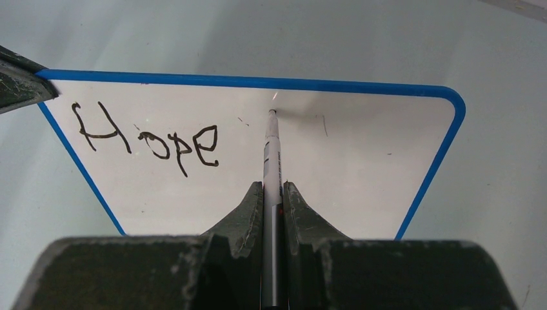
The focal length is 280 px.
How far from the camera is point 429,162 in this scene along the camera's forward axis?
0.202m

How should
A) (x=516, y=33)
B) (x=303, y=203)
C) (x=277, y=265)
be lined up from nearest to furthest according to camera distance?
(x=277, y=265)
(x=303, y=203)
(x=516, y=33)

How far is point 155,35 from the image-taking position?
38.7 centimetres

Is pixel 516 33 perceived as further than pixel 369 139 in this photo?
Yes

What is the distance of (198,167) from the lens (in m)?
0.231

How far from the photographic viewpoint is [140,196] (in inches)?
10.45

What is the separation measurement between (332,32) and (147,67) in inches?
10.10

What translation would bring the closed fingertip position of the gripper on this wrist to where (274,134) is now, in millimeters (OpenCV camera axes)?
(0, -31, 22)

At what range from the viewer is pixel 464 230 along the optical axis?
0.317 metres

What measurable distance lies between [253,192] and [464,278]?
99 millimetres

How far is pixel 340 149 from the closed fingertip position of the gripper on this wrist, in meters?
0.075

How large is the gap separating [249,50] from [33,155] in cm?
32.7

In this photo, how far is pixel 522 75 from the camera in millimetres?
338

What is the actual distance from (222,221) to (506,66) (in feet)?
1.362

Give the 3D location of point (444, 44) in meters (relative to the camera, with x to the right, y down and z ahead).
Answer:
(0.216, -0.142, 0.351)

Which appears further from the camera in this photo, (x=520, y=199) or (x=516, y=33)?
(x=516, y=33)

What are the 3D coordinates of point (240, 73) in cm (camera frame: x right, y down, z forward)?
(-4.6, -11.0, 36.9)

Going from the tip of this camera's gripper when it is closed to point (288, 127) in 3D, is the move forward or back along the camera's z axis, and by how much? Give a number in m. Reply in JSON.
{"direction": "forward", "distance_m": 0.046}

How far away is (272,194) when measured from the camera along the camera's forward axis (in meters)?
0.124

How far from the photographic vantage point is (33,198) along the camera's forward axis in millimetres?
366

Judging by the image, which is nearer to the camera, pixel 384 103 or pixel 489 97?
pixel 384 103

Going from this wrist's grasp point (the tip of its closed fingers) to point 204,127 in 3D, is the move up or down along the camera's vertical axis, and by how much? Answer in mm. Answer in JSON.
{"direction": "up", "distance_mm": 38}

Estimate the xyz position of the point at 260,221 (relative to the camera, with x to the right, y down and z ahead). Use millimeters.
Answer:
(-5, 23, 96)

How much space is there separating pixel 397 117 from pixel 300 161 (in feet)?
0.248

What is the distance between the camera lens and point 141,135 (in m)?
0.214

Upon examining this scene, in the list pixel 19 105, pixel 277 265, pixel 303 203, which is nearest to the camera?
pixel 277 265

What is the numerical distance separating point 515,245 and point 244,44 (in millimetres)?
407
